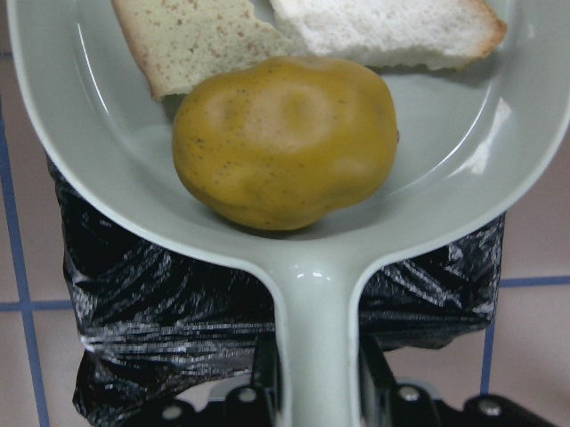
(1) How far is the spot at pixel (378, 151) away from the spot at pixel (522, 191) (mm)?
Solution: ~53 millimeters.
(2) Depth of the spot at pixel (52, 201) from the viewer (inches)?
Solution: ~15.2 inches.
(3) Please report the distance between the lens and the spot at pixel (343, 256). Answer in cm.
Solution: ~14.7 centimeters.
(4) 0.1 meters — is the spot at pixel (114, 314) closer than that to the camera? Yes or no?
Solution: No.
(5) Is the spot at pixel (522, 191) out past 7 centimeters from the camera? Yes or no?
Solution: Yes.
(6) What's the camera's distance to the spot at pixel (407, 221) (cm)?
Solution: ~16.7 centimeters.
